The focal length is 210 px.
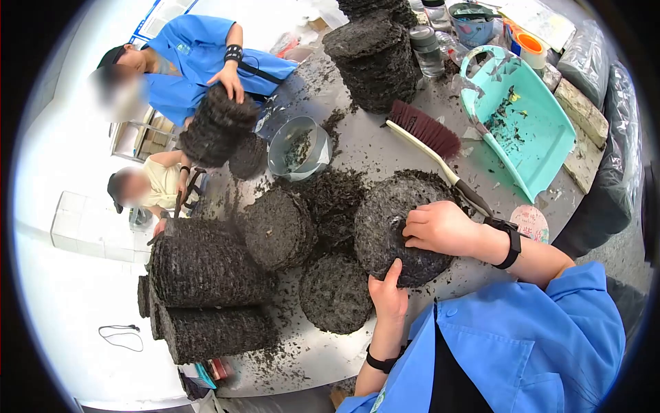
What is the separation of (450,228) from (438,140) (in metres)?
0.258

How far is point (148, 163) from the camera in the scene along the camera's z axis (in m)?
0.860

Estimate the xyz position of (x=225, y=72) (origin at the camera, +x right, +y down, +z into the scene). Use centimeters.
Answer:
(-39.4, -49.5, 54.7)

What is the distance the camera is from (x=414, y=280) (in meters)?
0.351

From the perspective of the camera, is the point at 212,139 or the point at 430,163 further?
the point at 212,139

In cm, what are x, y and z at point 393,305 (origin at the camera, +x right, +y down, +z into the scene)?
(9.3, 15.0, 31.7)

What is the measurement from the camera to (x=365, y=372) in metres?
0.323

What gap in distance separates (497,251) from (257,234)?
54.9cm

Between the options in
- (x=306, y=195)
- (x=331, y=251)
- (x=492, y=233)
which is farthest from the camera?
(x=306, y=195)

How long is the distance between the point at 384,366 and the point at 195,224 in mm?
733

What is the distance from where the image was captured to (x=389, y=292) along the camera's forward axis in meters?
0.319

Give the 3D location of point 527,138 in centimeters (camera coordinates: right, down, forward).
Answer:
(46.0, -18.1, 33.1)

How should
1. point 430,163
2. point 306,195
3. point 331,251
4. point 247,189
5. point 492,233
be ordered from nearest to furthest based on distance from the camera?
1. point 492,233
2. point 430,163
3. point 331,251
4. point 306,195
5. point 247,189

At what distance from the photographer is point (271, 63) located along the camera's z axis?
78.4 cm

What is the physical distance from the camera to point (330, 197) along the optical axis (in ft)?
1.840

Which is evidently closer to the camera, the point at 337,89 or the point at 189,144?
the point at 189,144

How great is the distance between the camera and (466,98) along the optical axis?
312 mm

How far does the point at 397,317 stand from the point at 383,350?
7.2cm

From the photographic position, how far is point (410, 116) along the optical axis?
0.470m

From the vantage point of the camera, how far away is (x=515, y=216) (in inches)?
13.58

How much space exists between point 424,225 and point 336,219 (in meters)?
0.305

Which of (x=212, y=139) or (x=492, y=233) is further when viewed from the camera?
(x=212, y=139)

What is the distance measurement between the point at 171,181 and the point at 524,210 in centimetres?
157.2
